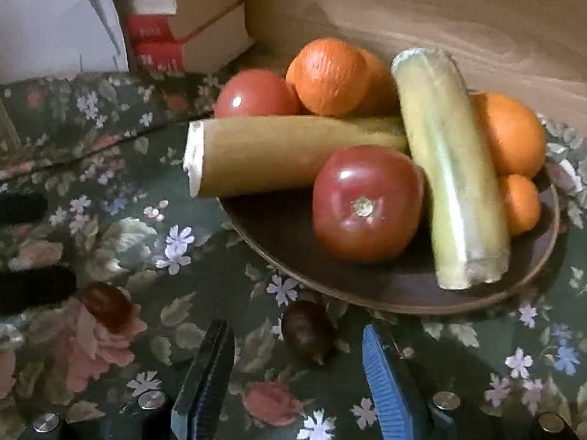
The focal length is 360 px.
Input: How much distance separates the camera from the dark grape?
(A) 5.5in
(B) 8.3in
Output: A
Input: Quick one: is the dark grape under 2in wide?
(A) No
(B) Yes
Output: B
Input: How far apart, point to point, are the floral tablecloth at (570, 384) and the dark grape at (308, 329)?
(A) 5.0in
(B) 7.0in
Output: A
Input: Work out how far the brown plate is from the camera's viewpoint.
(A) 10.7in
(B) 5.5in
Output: B
